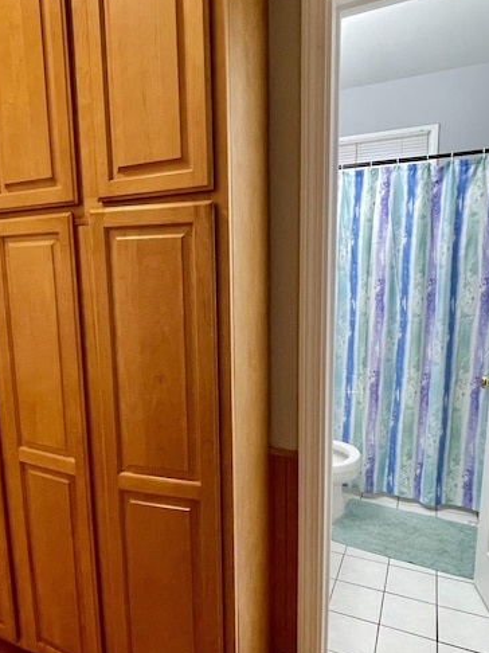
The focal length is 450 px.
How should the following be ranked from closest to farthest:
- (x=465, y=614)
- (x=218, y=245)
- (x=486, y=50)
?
(x=218, y=245) → (x=465, y=614) → (x=486, y=50)

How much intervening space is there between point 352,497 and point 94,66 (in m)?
2.65

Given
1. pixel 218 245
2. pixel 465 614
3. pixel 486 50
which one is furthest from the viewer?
pixel 486 50

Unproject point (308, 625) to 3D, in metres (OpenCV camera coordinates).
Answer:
(0.19, 0.96, 1.44)

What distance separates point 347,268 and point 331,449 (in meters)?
1.64

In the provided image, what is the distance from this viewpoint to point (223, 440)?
1.10 m

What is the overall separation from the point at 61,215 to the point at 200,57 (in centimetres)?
52

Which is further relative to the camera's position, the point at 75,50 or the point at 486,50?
the point at 486,50

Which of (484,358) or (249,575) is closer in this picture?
(249,575)

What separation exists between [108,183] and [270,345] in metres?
0.66

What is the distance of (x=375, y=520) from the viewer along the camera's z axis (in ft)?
8.48

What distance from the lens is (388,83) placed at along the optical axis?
2833 millimetres

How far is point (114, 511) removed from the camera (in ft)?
3.94

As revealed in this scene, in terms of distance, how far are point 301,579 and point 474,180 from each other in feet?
7.16

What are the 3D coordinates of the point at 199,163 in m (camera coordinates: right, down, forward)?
(-0.11, -0.36, 1.01)

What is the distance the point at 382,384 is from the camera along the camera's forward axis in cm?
279

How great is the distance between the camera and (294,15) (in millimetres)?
1270

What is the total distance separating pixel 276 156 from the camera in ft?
4.34

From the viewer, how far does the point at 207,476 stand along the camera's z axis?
1.11 metres

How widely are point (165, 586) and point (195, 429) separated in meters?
0.47

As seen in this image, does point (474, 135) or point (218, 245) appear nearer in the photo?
point (218, 245)

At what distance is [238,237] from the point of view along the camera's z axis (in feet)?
3.57

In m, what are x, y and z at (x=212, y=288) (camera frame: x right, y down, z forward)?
(-0.08, -0.09, 1.04)
